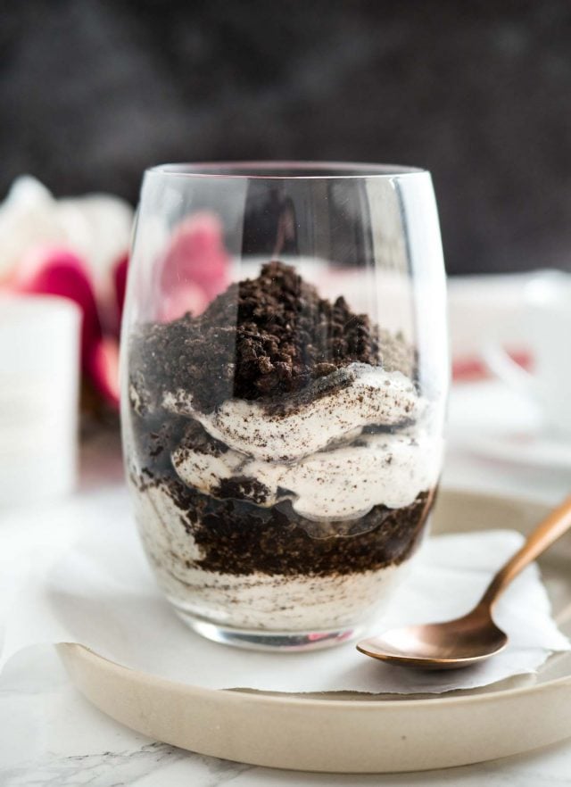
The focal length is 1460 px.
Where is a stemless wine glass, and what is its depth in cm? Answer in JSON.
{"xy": [282, 391], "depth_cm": 29.7}
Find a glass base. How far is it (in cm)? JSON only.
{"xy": [270, 636], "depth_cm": 31.8}
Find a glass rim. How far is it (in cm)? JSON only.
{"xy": [285, 171], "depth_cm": 34.3}
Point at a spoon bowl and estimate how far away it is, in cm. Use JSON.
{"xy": [439, 642], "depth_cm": 31.7}
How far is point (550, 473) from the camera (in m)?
0.444
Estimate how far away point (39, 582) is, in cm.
34.2
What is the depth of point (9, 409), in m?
0.438
